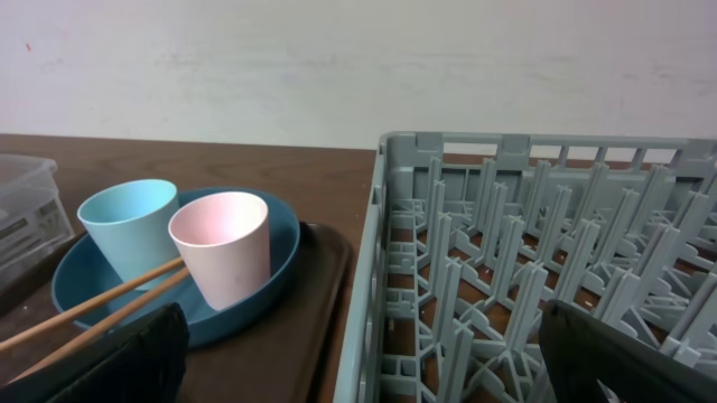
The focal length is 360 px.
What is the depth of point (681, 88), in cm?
48.0
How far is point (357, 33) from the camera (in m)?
0.51
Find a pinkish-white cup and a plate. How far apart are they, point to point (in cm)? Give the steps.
Pinkish-white cup: pixel (220, 224), depth: about 31.2 cm
Plate: pixel (85, 275), depth: about 30.9 cm
Difference across the image: about 12.3 cm
Depth difference = 31.2 - 30.9 = 0.3 cm
Straight-line distance = sqrt(difference across the image^2 + depth difference^2) = sqrt(12.3^2 + 0.3^2) = 12.3 cm
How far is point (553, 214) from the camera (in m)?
0.34
